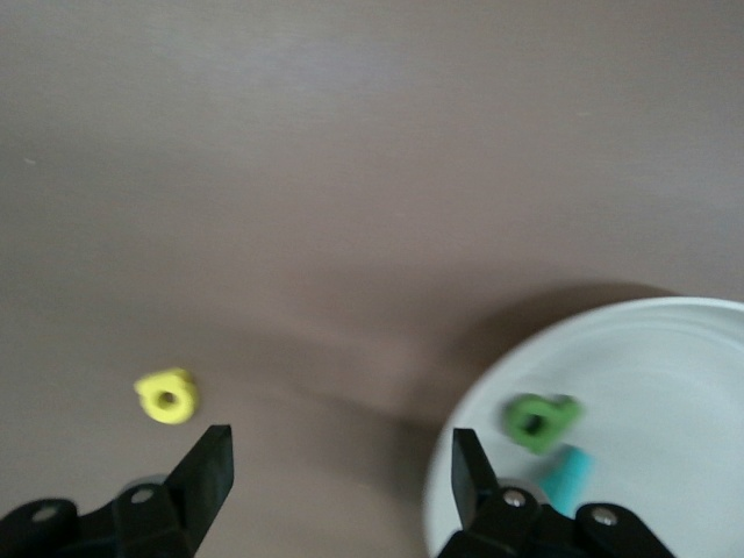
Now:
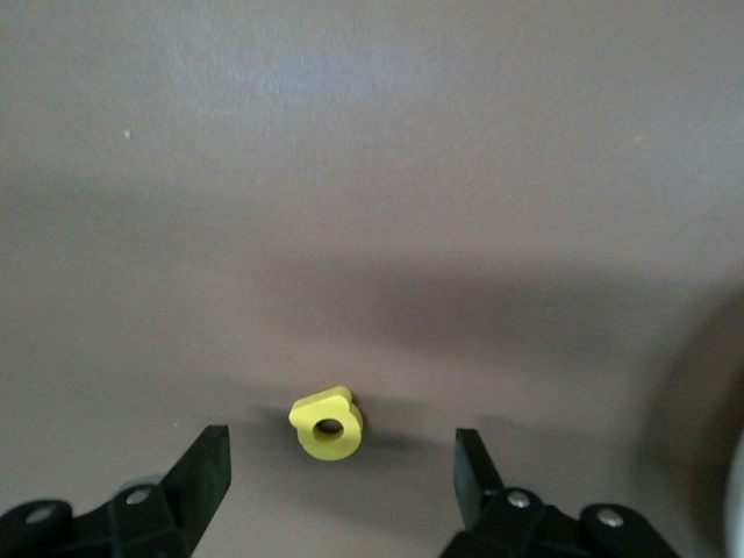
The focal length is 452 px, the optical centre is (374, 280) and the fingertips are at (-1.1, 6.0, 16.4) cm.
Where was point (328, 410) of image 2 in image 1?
[166, 386]
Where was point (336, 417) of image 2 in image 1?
[173, 391]
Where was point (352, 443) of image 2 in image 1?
[187, 413]
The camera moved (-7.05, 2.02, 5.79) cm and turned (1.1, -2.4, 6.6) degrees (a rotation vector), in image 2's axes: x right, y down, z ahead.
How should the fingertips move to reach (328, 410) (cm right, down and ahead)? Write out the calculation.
In image 1: (166, 386)
Lens distortion: small
Without the rotation = (166, 386) rotated by (-1.1, 2.4, -6.6) degrees = (201, 415)
Disparity in x = 201 − 328 = -127 px
Pixels from centre = 201 − 374 = -173 px
Depth = (focal length × move right − pixels from centre × move ahead) ÷ disparity = (452 × (-7.05) − (-173) × 5.79) ÷ (-127) = (-3186.6 − (-1001.67)) ÷ (-127) = -2184.93 ÷ (-127) = 17.2 cm
Right of the camera = (x − centre x) × depth ÷ focal length = (328 − 374) × 17.2 ÷ 452 = -1.8 cm
Down from the camera = (y − centre y) × depth ÷ focal length = (410 − 280) × 17.2 ÷ 452 = 4.9 cm
From the fingertips = (right, down, depth) − fingertips = (-1.8, 4.9, 17.2) − (-1.1, 6.0, 16.4) = (-0.7, -1.1, 0.8) cm
Between the fingers? maybe
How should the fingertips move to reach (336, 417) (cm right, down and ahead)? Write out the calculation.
In image 1: (173, 391)
Lens distortion: small
Without the rotation = (173, 391) rotated by (-1.1, 2.4, -6.6) degrees = (209, 419)
Disparity in x = 209 − 336 = -127 px
Pixels from centre = 209 − 374 = -165 px
Depth = (focal length × move right − pixels from centre × move ahead) ÷ disparity = (452 × (-7.05) − (-165) × 5.79) ÷ (-127) = (-3186.6 − (-955.35)) ÷ (-127) = -2231.25 ÷ (-127) = 17.6 cm
Right of the camera = (x − centre x) × depth ÷ focal length = (336 − 374) × 17.6 ÷ 452 = -1.5 cm
Down from the camera = (y − centre y) × depth ÷ focal length = (417 − 280) × 17.6 ÷ 452 = 5.3 cm
From the fingertips = (right, down, depth) − fingertips = (-1.5, 5.3, 17.6) − (-1.1, 6.0, 16.4) = (-0.4, -0.7, 1.2) cm
Between the fingers? maybe
